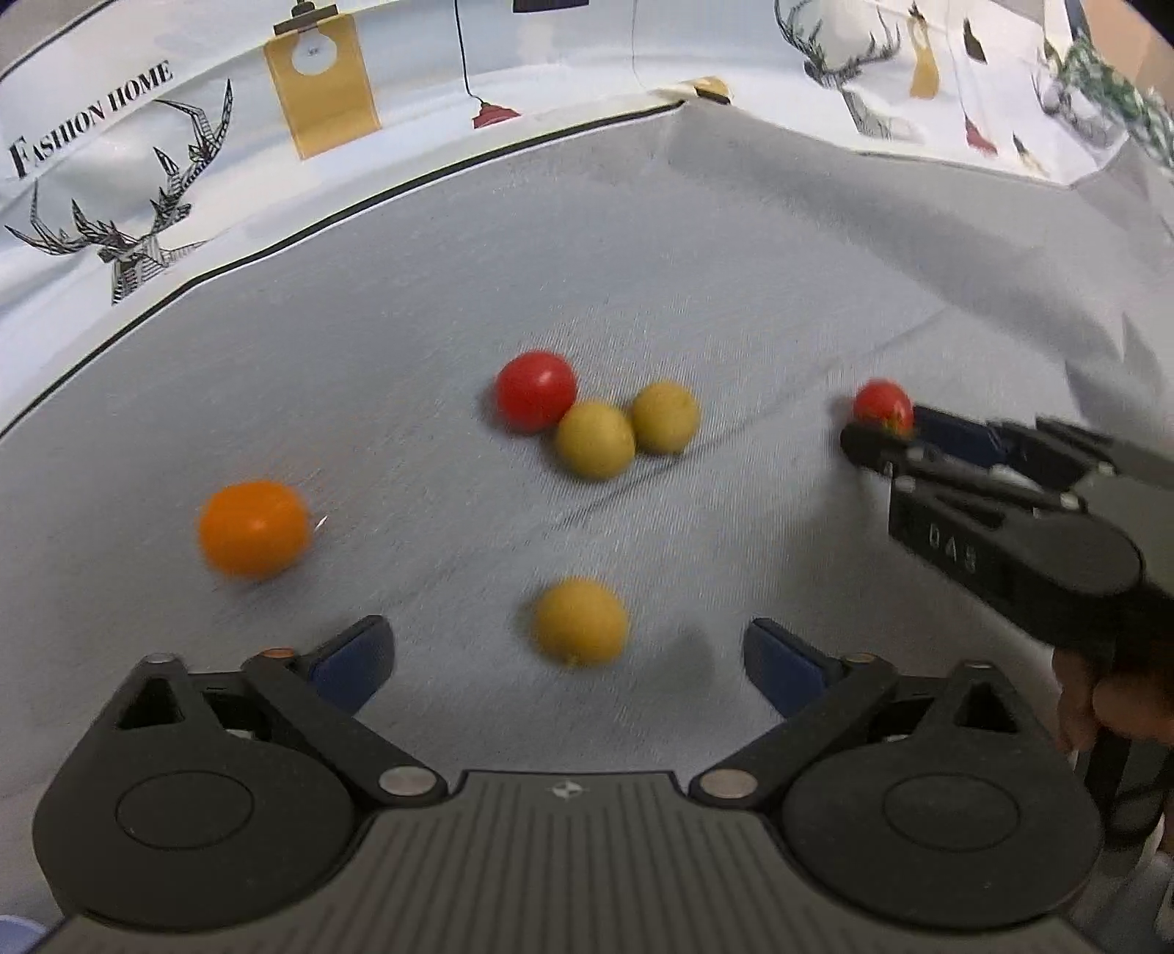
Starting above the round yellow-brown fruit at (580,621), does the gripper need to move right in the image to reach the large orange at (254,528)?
no

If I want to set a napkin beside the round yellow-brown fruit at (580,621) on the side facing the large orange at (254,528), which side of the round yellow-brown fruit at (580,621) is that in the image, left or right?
left

